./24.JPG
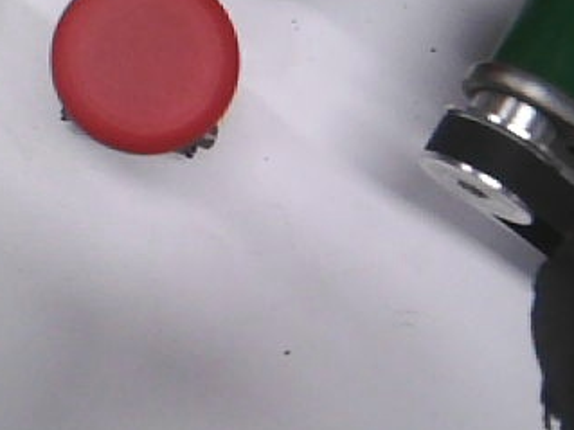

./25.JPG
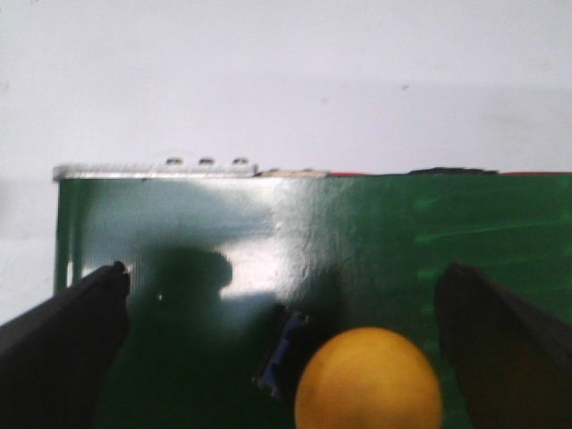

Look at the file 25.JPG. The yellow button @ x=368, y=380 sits 12 centimeters from the camera.
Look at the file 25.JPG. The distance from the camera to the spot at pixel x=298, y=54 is 28 centimeters.
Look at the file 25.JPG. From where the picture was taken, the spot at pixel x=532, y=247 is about 21 centimeters away.
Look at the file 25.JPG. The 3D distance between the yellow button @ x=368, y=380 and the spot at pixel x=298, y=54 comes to 21 centimeters.
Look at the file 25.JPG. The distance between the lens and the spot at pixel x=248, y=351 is 18 centimeters.
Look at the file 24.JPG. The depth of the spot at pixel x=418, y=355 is 26 centimeters.
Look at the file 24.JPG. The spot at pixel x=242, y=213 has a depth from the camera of 25 centimeters.
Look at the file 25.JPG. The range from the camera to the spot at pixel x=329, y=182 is 19 centimeters.
